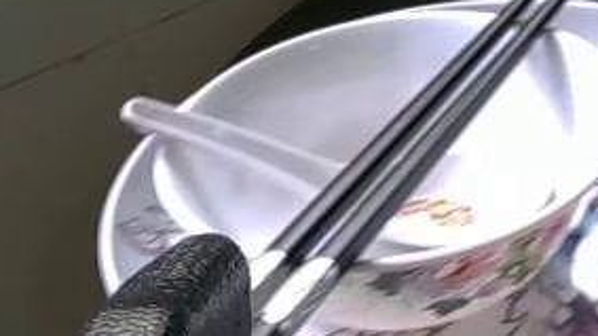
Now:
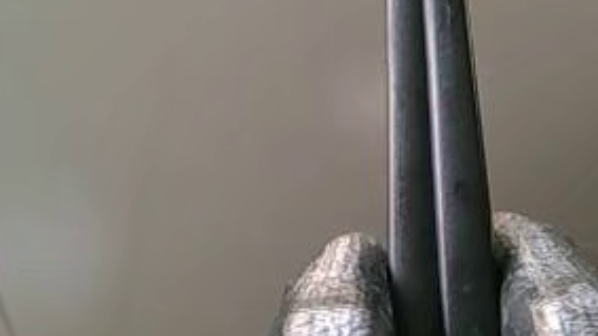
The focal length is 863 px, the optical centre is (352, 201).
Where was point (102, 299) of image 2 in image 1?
out of view
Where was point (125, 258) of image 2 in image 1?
out of view
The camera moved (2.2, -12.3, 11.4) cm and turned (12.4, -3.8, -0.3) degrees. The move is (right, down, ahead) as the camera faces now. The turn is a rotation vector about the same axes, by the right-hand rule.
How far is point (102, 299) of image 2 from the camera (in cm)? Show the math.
Same point in image 1: out of view, so can't triangulate
Depth: about 33.1 cm
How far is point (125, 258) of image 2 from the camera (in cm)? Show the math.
Same point in image 1: out of view, so can't triangulate
Depth: about 33.3 cm
